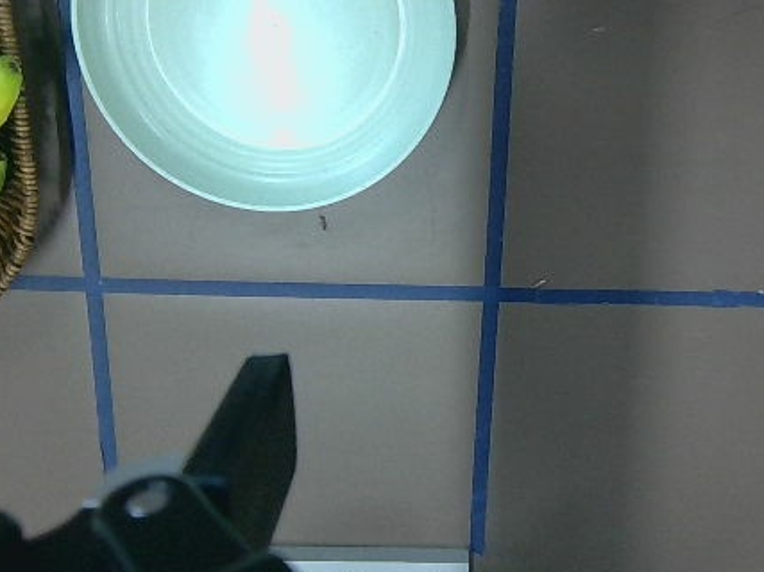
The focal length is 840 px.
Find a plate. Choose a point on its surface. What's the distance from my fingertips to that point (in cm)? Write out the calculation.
Where the fingertips would meet: at (543, 370), depth ≈ 15.9 cm
Plate: at (263, 22), depth ≈ 44.8 cm
Ahead = object depth - fingertip depth = 44.8 - 15.9 = 28.9 cm
Right of the fingertips ≈ -12.9 cm
Down from the fingertips ≈ -11.6 cm
Total distance = √(ahead² + right² + down²) = √(28.9² + (-12.9)² + (-11.6)²) = 33.7 cm
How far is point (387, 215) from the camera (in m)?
0.489
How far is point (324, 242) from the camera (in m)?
0.493
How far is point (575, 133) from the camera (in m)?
0.478
